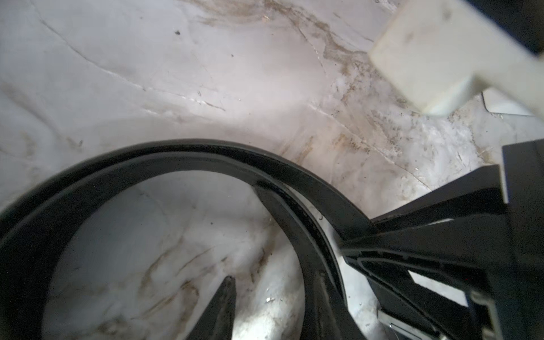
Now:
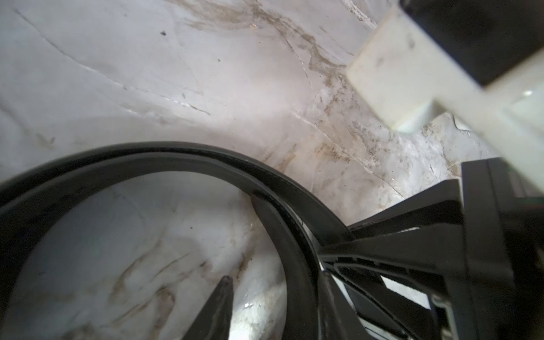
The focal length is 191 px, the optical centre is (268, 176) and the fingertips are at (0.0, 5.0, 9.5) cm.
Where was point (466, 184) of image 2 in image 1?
[509, 170]
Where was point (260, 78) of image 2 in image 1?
[273, 71]
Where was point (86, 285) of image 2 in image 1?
[117, 279]
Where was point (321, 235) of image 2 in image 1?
[342, 228]
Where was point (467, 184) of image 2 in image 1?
[509, 169]
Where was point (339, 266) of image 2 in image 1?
[363, 260]
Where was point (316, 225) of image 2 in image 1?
[337, 219]
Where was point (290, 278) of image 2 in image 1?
[307, 274]
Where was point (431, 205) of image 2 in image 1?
[467, 194]
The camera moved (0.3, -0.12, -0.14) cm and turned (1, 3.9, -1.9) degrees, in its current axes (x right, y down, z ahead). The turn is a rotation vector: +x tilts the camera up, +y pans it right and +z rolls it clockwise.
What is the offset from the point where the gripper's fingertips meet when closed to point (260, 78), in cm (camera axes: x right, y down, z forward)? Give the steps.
Match in image 1: (273, 71)
Lens distortion: small
With the camera's turn undone = (273, 71) rotated by (-1, -3.9, 1.9) degrees = (263, 75)
Shift in x = 263 - 260 = 3 px, too small to triangulate
Depth by eye ~ 14.0 cm
Right of the camera ~ -0.6 cm
Down from the camera ~ -6.7 cm
Offset = (right, down, depth) - fingertips = (-0.6, -6.7, 14.0) - (0.0, 5.0, 9.5) = (-0.6, -11.7, 4.5) cm
Would closing now pinch that exact spot? no
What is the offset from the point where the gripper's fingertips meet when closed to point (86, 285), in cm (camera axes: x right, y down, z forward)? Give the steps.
Match in image 1: (117, 279)
Lens distortion: small
With the camera's turn undone = (117, 279) rotated by (-1, -3.9, 1.9) degrees = (89, 284)
Shift in x = 89 - 86 = 3 px, too small to triangulate
Depth by eye ~ 9.0 cm
Right of the camera ~ -8.6 cm
Down from the camera ~ 4.8 cm
Offset = (right, down, depth) - fingertips = (-8.6, 4.8, 9.0) - (0.0, 5.0, 9.5) = (-8.6, -0.2, -0.5) cm
Would closing now pinch that exact spot? no
